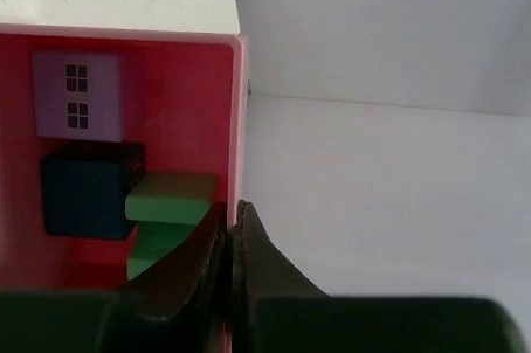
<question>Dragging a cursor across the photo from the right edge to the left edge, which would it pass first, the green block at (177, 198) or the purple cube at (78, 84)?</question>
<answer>The green block.</answer>
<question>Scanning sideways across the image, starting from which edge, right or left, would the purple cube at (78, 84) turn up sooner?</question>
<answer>Left.</answer>
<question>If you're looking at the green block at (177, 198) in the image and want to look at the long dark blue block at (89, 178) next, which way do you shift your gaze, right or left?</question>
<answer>Left.</answer>
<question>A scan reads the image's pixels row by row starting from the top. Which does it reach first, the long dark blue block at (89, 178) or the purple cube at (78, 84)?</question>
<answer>The purple cube.</answer>
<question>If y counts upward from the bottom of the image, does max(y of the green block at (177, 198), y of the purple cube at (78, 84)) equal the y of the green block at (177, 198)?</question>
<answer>No.</answer>
